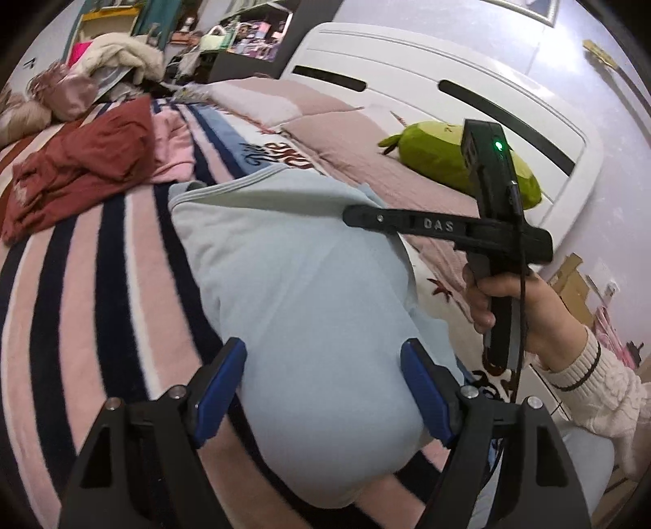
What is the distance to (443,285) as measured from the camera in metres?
0.338

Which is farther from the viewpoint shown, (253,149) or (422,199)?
(253,149)

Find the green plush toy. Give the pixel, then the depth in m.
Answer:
(439, 159), 0.444 m

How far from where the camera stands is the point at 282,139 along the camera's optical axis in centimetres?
60.6

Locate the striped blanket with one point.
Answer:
[81,293]

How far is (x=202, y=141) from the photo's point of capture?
1.455 ft

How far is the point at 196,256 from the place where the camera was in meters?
0.178

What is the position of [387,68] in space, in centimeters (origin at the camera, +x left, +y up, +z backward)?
(-25.1, 81.5, -70.6)

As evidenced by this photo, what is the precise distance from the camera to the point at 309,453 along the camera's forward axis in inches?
3.76

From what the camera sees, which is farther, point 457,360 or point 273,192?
point 457,360

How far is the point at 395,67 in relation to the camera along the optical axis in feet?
2.253

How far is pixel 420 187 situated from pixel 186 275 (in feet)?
1.371

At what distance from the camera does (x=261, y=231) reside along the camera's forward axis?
0.193 meters

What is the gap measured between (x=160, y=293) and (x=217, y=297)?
0.058m

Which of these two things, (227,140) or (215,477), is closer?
(215,477)

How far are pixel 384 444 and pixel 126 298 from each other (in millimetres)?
199

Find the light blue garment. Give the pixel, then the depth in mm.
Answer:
[309,293], 159 mm

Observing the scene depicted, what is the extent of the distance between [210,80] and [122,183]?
112.9cm

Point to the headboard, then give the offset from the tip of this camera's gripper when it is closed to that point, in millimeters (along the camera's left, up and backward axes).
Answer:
[406, 77], offset (-307, 770, -543)

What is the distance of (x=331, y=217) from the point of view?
0.214 m

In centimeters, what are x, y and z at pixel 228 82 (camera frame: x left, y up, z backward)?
(42.9, 86.9, -81.4)
